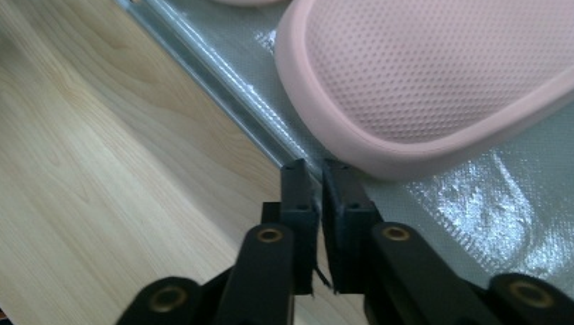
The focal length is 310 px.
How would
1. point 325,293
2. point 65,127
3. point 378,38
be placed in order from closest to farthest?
point 378,38 → point 325,293 → point 65,127

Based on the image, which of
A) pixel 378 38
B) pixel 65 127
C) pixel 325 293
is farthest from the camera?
pixel 65 127

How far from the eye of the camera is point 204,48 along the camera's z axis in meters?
0.123

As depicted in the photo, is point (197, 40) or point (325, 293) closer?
point (197, 40)

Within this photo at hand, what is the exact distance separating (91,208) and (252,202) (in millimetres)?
161

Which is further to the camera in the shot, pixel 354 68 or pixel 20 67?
pixel 20 67

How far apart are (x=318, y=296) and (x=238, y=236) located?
0.315 feet

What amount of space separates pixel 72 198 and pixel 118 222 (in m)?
0.053

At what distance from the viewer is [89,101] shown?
31.9 centimetres

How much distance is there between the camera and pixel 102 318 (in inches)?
11.55

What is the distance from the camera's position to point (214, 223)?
0.991 feet

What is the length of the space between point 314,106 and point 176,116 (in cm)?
25.3

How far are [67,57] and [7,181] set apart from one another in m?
0.140

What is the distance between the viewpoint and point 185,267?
0.977 feet

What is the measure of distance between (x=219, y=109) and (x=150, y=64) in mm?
89

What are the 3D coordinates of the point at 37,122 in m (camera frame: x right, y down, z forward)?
(-0.258, -0.042, 0.317)

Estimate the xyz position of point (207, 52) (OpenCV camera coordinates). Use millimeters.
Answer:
(-32, -44, 122)

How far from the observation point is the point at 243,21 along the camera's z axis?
0.126 meters

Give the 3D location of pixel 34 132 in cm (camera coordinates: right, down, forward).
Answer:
(-26.0, -3.1, 31.6)

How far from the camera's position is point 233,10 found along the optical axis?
0.413ft

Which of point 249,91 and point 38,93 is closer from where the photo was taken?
point 249,91

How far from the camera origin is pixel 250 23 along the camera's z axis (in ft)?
0.415

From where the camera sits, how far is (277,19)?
0.129 meters
